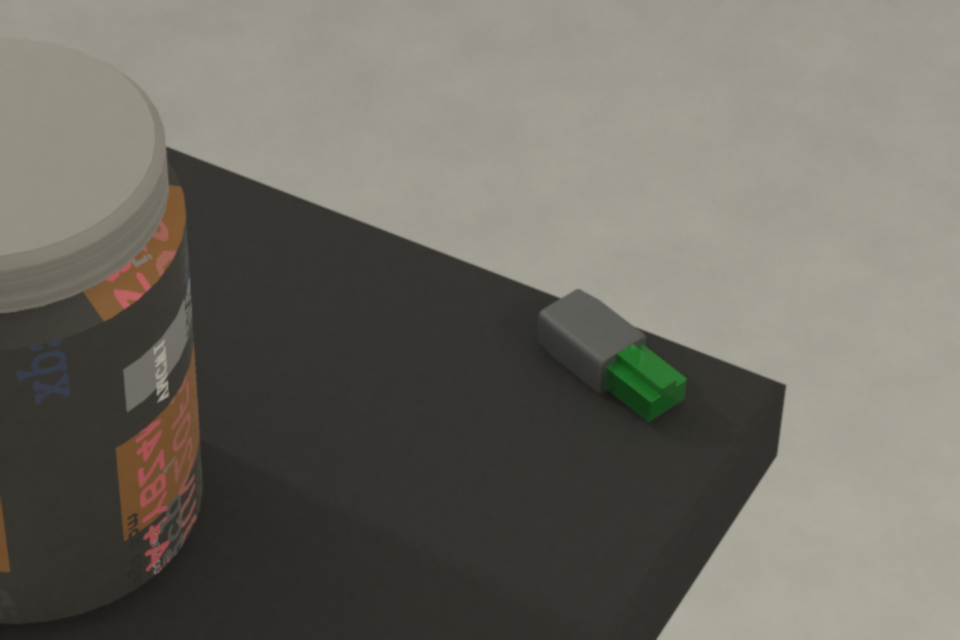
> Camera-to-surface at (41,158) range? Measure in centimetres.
58.6
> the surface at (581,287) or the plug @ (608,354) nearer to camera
plug @ (608,354)
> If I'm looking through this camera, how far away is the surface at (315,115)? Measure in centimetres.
200.9
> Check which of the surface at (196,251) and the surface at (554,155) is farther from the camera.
surface at (554,155)
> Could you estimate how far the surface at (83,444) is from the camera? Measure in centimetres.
60.0
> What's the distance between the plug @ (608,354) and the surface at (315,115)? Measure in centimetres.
133.9
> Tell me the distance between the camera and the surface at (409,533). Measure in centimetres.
66.0
